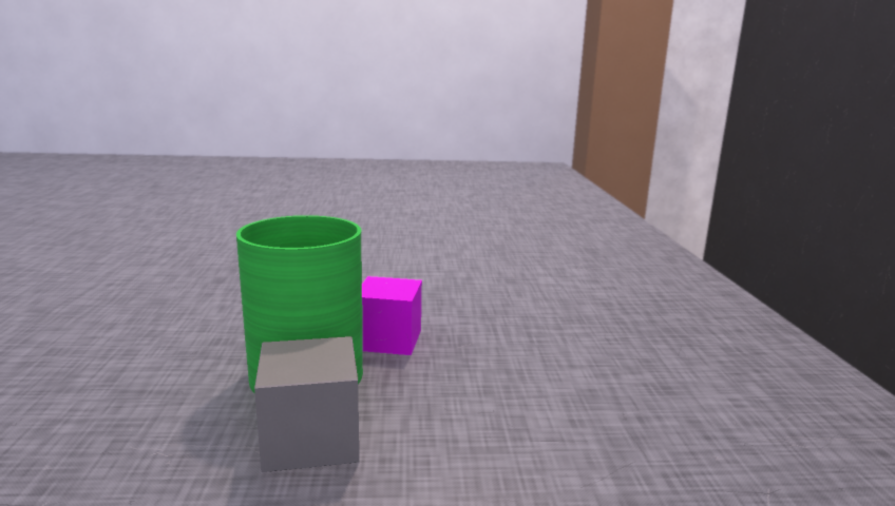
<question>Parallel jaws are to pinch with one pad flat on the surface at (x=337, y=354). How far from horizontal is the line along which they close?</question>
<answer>90 degrees</answer>
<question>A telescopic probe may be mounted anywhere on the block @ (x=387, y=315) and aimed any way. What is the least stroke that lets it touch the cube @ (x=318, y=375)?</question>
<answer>2.1in</answer>
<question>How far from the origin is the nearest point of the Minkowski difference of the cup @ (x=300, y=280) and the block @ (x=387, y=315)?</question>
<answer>0.2in</answer>
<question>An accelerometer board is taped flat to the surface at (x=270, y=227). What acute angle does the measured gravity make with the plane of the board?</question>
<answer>0 degrees</answer>
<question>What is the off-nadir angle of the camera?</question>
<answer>72 degrees</answer>
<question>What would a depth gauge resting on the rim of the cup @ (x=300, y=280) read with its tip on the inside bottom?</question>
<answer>2.5in</answer>
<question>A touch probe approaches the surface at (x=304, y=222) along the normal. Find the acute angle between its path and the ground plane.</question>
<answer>0 degrees</answer>
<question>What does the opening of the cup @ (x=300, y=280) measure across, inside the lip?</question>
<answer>1.9in</answer>
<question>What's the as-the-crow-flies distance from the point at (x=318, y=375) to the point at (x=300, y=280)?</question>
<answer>1.7in</answer>
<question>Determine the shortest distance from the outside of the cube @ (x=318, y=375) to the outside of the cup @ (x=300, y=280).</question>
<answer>0.3in</answer>
